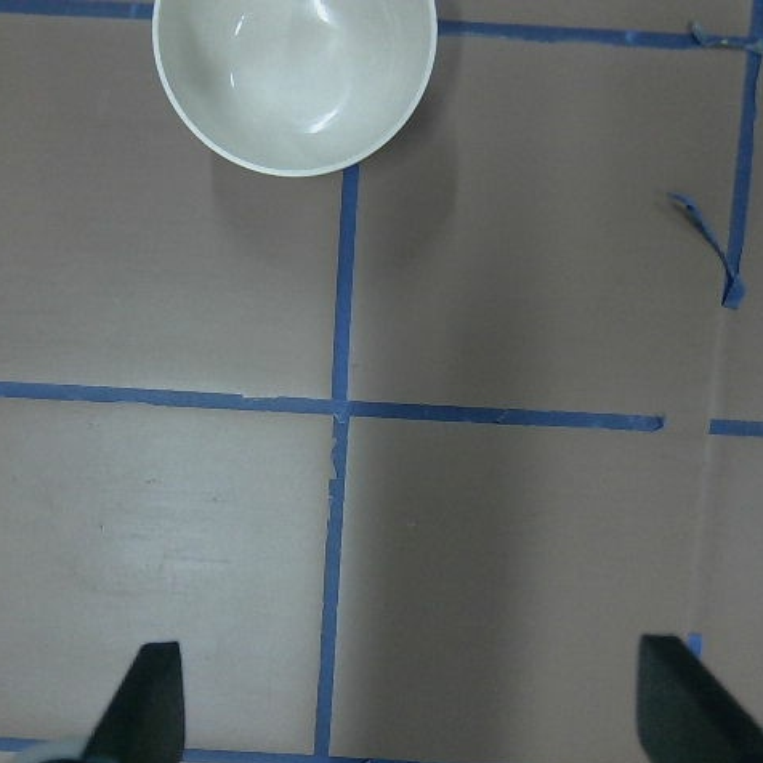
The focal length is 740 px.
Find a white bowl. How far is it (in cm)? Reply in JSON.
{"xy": [294, 72], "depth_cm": 45.3}
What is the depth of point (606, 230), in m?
0.470
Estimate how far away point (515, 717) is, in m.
0.497
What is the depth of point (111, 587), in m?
0.492
